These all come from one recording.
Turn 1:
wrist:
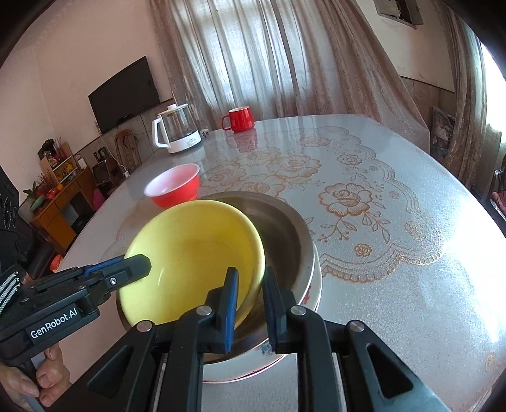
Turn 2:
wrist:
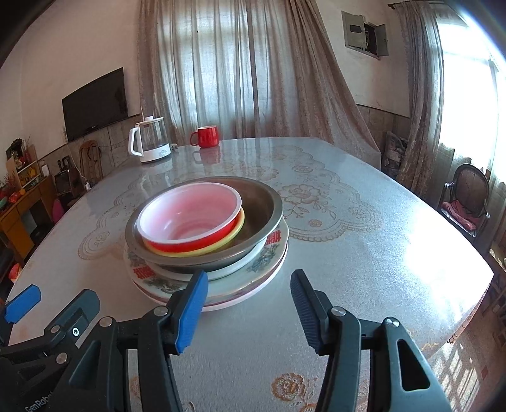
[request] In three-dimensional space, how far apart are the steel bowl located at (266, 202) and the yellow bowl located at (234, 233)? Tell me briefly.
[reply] Somewhere around 6.2 cm.
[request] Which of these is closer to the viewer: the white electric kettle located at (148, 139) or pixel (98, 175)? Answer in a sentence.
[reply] The closer one is the white electric kettle located at (148, 139).
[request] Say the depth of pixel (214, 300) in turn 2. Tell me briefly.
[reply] 15.0 cm, roughly.
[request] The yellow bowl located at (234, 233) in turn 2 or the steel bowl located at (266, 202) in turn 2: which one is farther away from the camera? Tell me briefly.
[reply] the steel bowl
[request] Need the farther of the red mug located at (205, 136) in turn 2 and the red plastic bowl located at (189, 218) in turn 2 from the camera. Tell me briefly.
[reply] Looks like the red mug.
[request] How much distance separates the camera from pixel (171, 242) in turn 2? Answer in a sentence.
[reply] Its depth is about 15.9 cm.
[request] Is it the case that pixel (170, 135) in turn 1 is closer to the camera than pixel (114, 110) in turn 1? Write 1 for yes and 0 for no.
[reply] 1
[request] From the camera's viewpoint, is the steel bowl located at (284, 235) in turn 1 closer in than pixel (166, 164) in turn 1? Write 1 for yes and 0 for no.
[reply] 1
